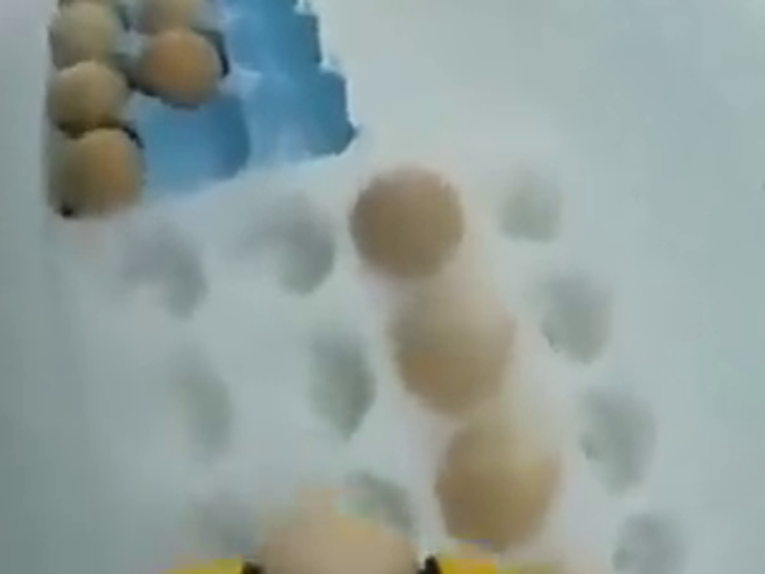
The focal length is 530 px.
Input: If the camera moved only as far as the tan egg seen at <411, 207> is away, would it still fall short of the brown egg seen at <338, 572>? Format: JSON
Output: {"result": "no"}
Input: Which of the tan egg seen at <411, 207> or the brown egg seen at <338, 572> survives longer if the picture is cropped downward from its top? Format: JSON
Output: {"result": "the brown egg"}
Input: Taking image rows numbered from the bottom, is the row of the tan egg seen at <411, 207> minus the row of the brown egg seen at <338, 572> negative or positive? Format: JSON
Output: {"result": "positive"}
